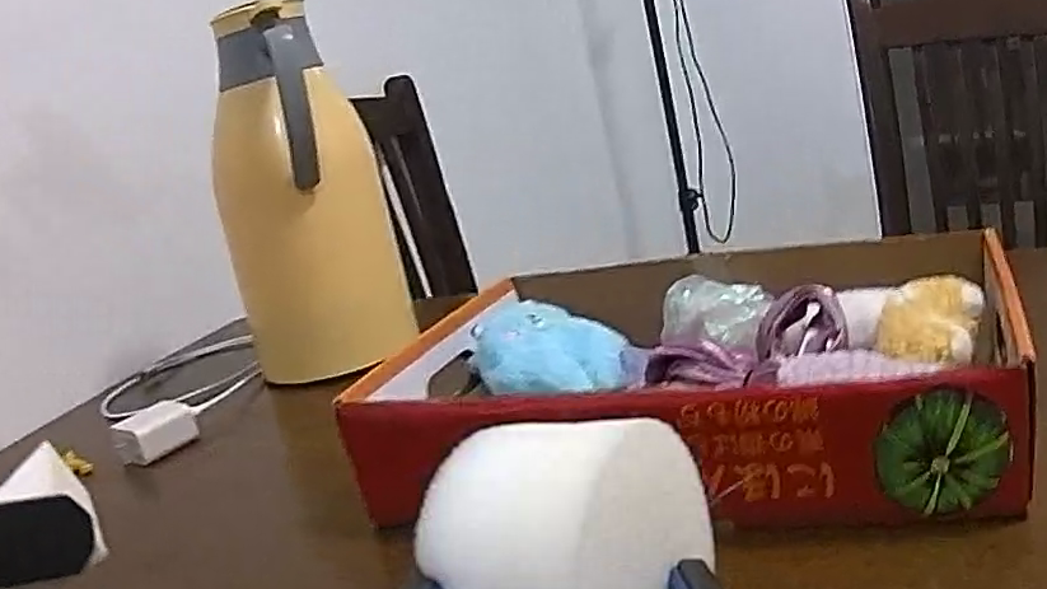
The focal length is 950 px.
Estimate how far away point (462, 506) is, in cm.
12.6
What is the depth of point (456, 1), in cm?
160.0
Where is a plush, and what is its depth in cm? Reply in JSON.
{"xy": [528, 345], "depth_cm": 53.4}
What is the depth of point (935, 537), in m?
0.37
